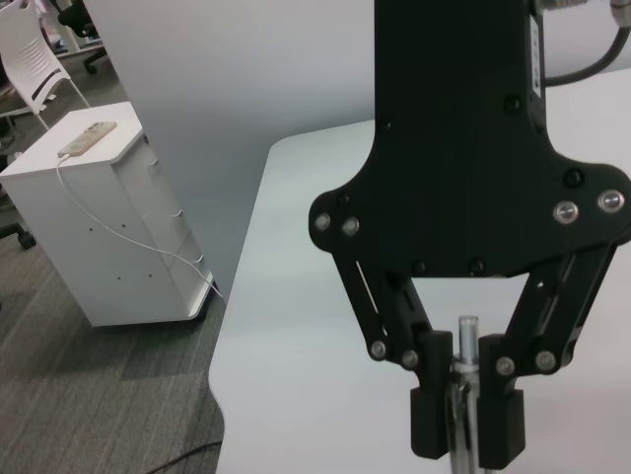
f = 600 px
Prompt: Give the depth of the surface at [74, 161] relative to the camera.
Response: approximately 141.9 cm

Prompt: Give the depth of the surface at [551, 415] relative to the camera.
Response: approximately 35.9 cm

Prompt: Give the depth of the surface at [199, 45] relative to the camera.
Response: approximately 70.7 cm

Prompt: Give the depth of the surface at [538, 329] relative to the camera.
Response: approximately 16.6 cm

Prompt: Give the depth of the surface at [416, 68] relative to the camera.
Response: approximately 17.3 cm

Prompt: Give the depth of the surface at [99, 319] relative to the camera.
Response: approximately 170.4 cm

